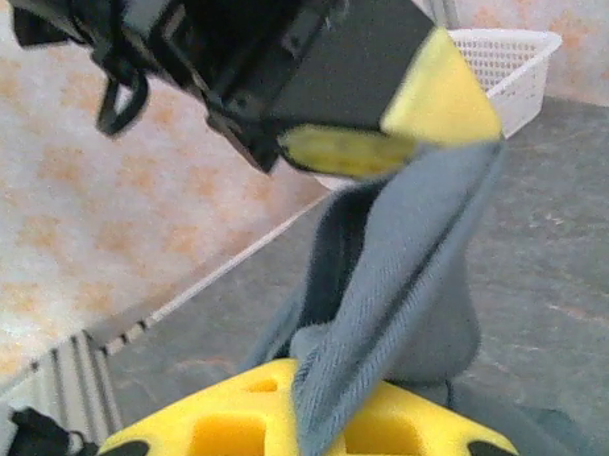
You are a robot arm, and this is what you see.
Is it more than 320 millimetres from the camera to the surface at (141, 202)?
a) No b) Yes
b
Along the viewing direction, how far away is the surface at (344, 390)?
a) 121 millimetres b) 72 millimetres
b
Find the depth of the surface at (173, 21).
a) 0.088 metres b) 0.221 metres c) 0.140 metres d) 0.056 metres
c
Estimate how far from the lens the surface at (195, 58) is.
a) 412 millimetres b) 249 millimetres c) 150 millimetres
c
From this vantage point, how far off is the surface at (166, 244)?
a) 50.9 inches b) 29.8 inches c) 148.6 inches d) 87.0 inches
b
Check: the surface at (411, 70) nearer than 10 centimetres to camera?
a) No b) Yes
a
